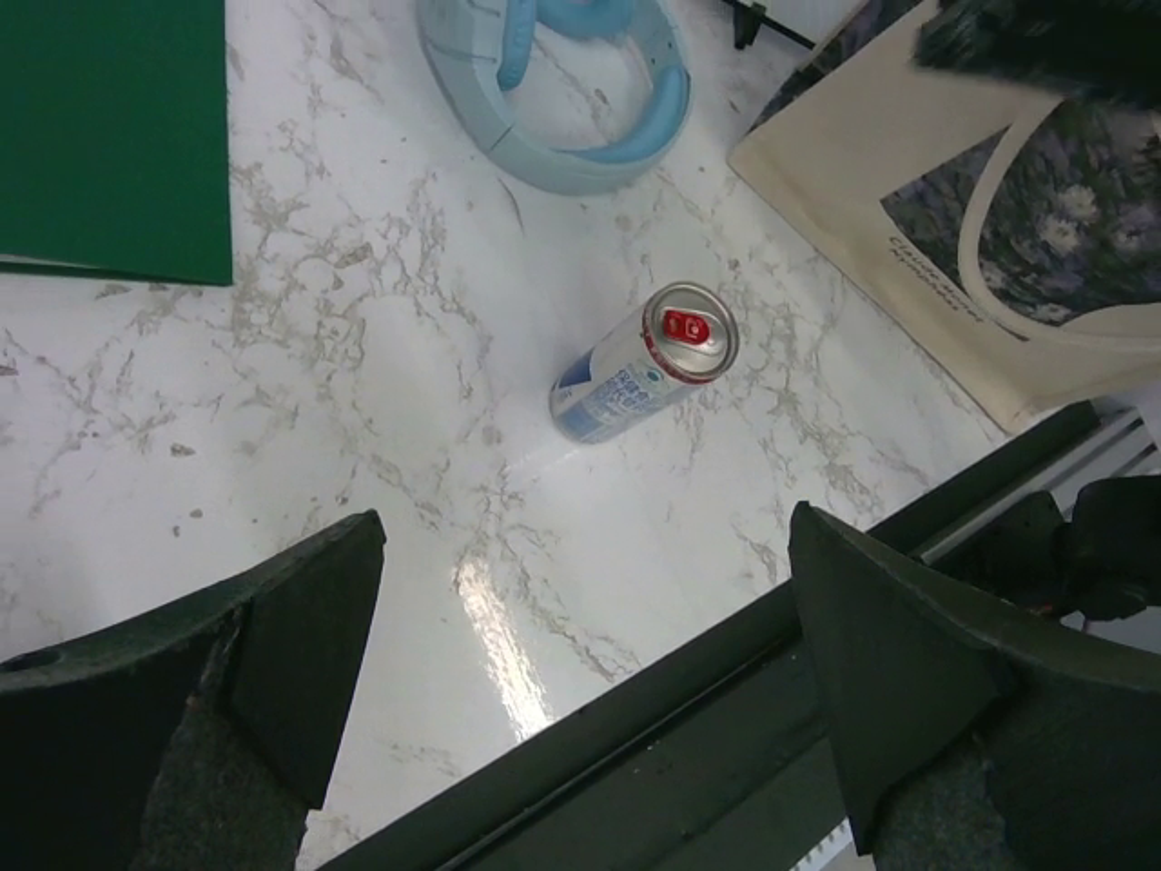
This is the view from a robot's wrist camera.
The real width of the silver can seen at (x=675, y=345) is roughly 4.8 centimetres.
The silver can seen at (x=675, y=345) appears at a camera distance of 34.1 centimetres.
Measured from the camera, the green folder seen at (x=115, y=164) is 36.4 centimetres away.
